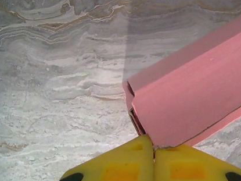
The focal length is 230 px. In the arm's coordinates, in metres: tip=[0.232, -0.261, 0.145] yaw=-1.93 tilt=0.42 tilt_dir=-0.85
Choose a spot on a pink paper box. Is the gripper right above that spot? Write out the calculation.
Pink paper box: at (234, 75)
Where the gripper would land: (124, 89)
Gap right in the image ≈ 0.042 m
Gap up in the image ≈ 0.028 m
Image right, in the arm's axes = (cos(yaw), sin(yaw)) = (cos(-1.93), sin(-1.93)) = (-0.352, -0.936)
Image up, in the arm's axes = (-sin(yaw), cos(yaw)) = (0.936, -0.352)
Move = gap right · image right + gap up · image up = 0.042 · (-0.352, -0.936) + 0.028 · (0.936, -0.352) = (0.011, -0.049) m
Goal = tip + move = (0.232, -0.261) + (0.011, -0.049) = (0.243, -0.310) m
Length of the move = √(0.011² + (-0.049)²) = 0.050 m
Lined up (within 0.02 m)? 0.050 ≥ 0.02, so no
